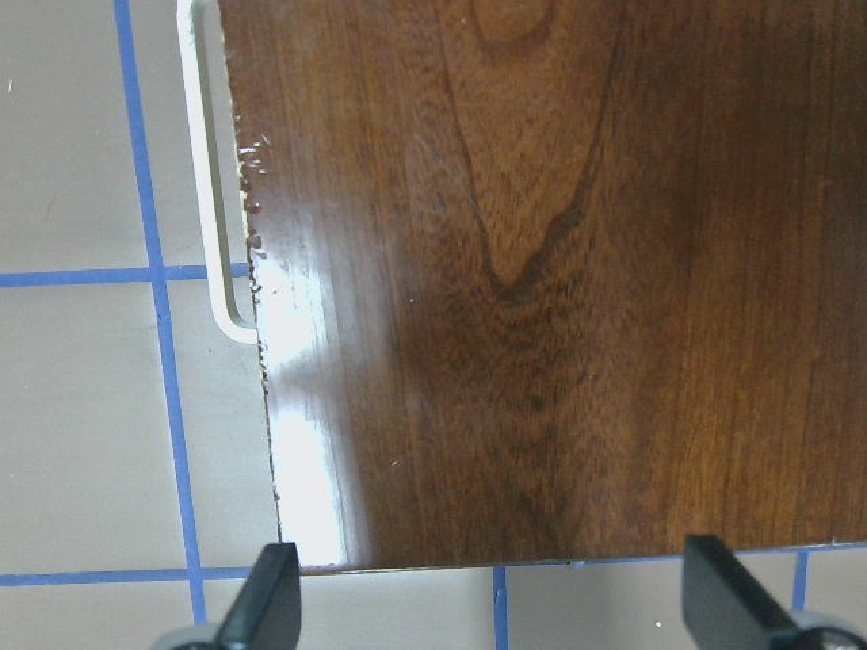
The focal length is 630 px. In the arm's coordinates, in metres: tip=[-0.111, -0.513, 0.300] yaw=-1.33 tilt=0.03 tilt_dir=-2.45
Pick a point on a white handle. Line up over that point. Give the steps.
White handle: at (218, 294)
Going straight down, the gripper lands at: (466, 435)
Gap right in the picture ≈ -0.114 m
Gap up in the picture ≈ 0.055 m
Picture right, in the arm's axes = (cos(yaw), sin(yaw)) = (cos(-1.33), sin(-1.33)) = (0.238, -0.971)
Picture up, in the arm's axes = (-sin(yaw), cos(yaw)) = (0.971, 0.238)
Move = gap right × picture right + gap up × picture up = -0.114 × (0.238, -0.971) + 0.055 × (0.971, 0.238) = (0.026, 0.124) m
Goal = tip + move = (-0.111, -0.513) + (0.026, 0.124) = (-0.085, -0.389) m
Length of the move = √(0.026² + 0.124²) = 0.127 m
Lined up before the move (within 0.02 m)? 0.127 ≥ 0.02, so no
